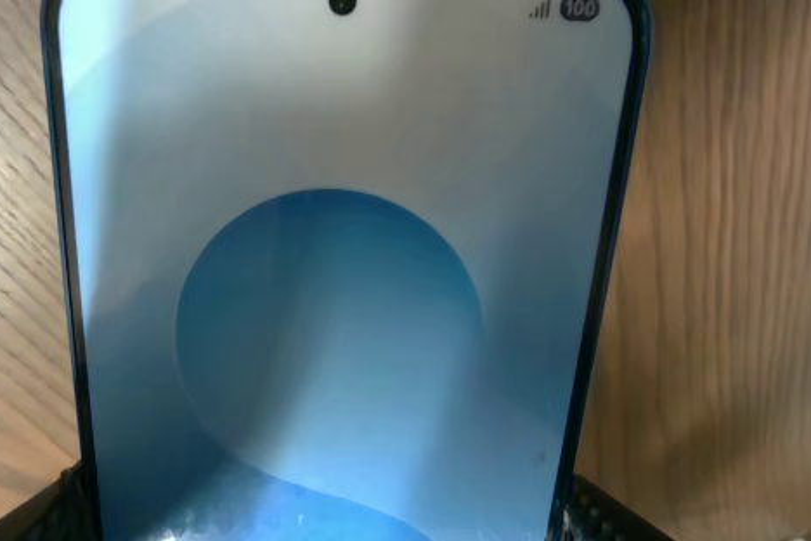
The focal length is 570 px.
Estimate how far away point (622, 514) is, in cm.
8.1
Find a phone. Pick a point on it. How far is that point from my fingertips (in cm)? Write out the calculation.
Where the fingertips would meet: pixel (321, 512), depth: about 9.5 cm
Phone: pixel (340, 162), depth: about 7.4 cm
Ahead = object depth - fingertip depth = 7.4 - 9.5 = -2.1 cm
Right of the fingertips: about 0.3 cm
Down from the fingertips: about -5.4 cm
Total distance = sqrt(ahead^2 + right^2 + down^2) = sqrt((-2.1)^2 + 0.3^2 + (-5.4)^2) = 5.8 cm
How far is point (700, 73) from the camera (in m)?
0.173
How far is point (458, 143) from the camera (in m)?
0.073
